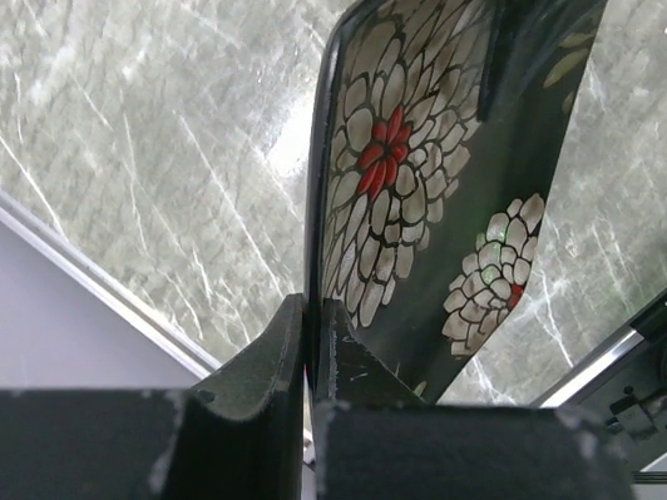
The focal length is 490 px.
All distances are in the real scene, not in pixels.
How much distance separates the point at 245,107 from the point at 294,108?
0.032 metres

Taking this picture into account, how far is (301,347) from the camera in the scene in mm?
104

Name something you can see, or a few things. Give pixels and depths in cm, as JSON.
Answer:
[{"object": "plate", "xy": [429, 173], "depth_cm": 17.8}]

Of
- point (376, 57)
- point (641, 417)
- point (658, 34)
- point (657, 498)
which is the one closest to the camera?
point (376, 57)

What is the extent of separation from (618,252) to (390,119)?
241mm

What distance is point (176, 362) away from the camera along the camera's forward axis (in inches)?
15.94

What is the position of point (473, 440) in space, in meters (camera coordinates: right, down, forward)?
(0.009, 0.013, 0.032)

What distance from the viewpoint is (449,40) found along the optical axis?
14.4 centimetres

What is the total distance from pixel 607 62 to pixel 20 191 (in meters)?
0.402

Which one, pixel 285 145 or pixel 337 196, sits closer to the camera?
pixel 337 196

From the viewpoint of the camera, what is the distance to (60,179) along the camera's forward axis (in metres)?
0.352

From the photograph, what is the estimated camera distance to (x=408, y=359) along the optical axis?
0.225 m

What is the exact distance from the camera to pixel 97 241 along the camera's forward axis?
14.24 inches

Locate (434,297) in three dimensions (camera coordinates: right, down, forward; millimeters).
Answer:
(47, 22, 230)

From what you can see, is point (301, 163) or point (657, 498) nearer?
point (301, 163)

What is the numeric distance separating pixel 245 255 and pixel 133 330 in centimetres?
13.2

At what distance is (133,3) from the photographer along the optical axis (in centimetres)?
31.0

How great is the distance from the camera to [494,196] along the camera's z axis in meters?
0.234
